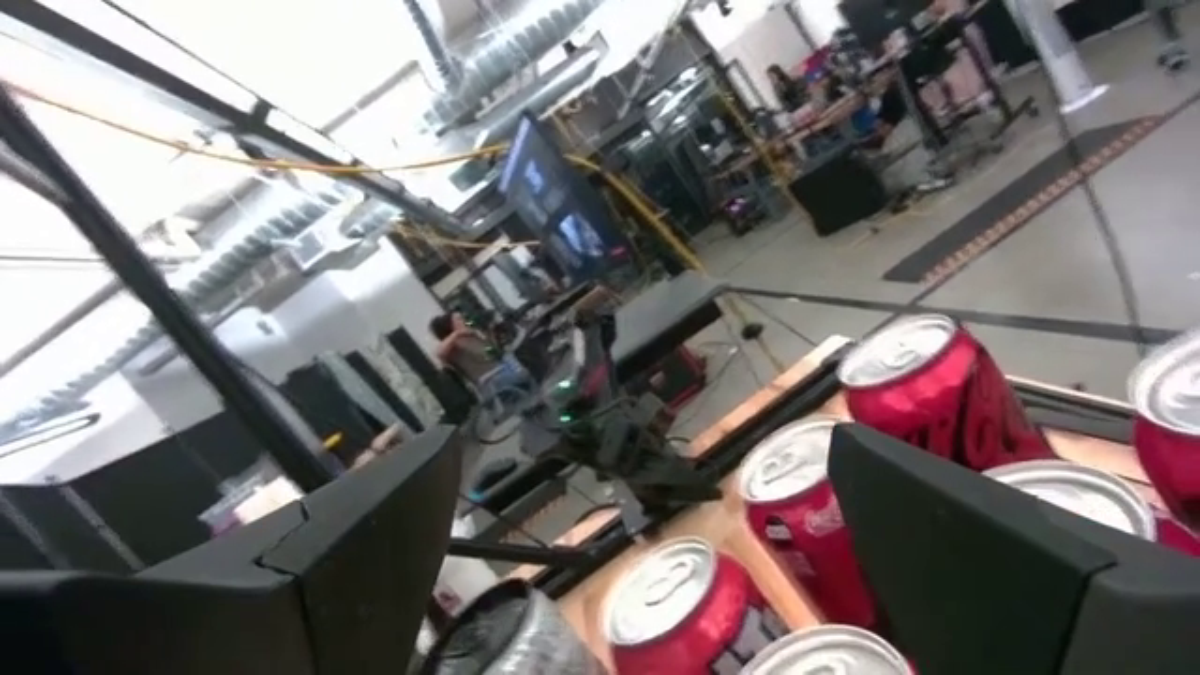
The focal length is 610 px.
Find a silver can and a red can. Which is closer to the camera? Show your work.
Silver can: pixel (1084, 490), depth ≈ 15.9 cm
Red can: pixel (794, 512), depth ≈ 23.6 cm
Compare the depths: 15.9 < 23.6
Answer: silver can
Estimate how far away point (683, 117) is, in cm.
557.7
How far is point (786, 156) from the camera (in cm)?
536.5
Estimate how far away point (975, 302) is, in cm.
271.6
